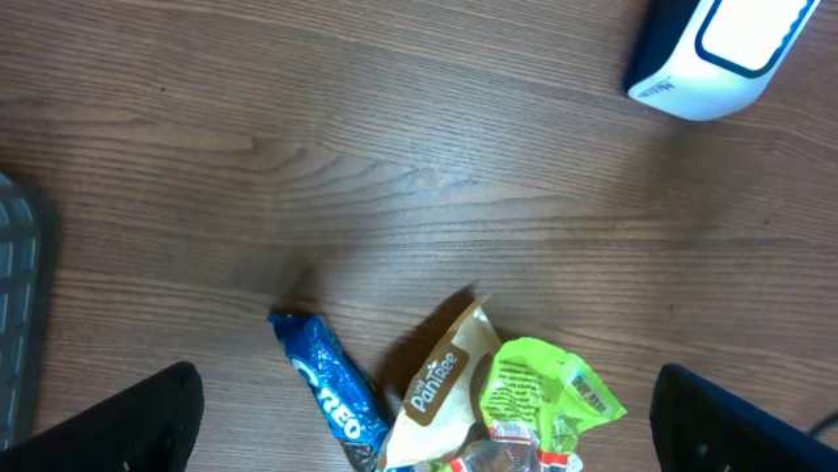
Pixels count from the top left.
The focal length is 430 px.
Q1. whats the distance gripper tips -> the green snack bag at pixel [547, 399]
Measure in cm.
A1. ~25.1 centimeters.

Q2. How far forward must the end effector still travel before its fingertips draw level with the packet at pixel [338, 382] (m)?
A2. ~0.173 meters.

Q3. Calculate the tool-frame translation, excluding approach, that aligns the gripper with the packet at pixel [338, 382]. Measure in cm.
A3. Left by 6.3 centimeters, down by 17.1 centimeters.

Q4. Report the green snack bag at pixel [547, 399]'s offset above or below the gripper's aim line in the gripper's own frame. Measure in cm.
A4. Down by 17.2 centimeters.

